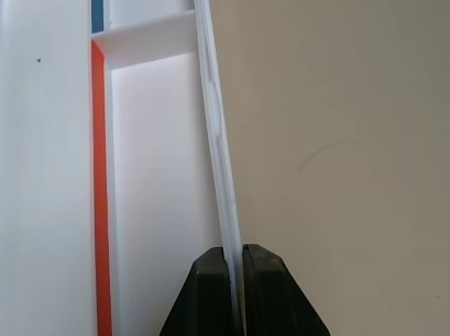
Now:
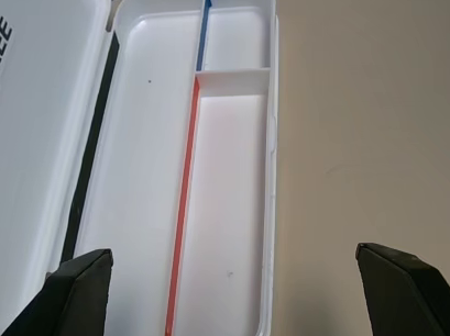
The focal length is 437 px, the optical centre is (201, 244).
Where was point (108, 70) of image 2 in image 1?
out of view
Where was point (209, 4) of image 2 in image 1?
out of view
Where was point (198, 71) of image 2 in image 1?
[97, 33]
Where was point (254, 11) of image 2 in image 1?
out of view
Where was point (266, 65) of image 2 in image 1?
[190, 5]
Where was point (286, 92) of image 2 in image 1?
[225, 43]
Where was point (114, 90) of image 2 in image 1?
out of view
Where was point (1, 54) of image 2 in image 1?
out of view
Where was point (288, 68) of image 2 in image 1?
[223, 8]
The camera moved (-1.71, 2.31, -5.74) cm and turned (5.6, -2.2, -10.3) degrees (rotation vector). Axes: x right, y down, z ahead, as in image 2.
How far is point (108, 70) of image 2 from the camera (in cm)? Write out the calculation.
Same point in image 1: out of view, so can't triangulate
Depth ~ 22.4 cm
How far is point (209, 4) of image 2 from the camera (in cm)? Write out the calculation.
Same point in image 1: out of view, so can't triangulate
Depth ~ 23.7 cm
